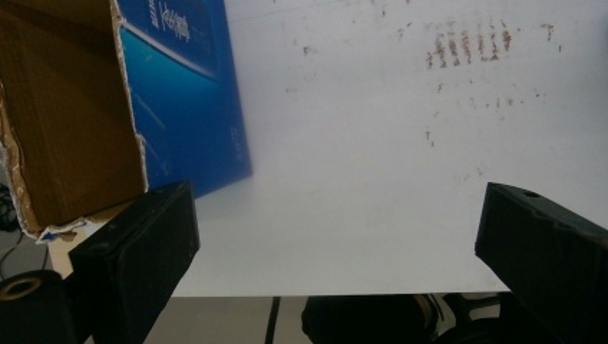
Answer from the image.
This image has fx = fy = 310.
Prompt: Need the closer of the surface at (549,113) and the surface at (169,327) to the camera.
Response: Pretty sure it's the surface at (549,113).

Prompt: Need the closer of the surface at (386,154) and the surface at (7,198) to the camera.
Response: Pretty sure it's the surface at (386,154).

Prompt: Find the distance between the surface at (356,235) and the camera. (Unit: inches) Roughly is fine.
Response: Its depth is about 13 inches.

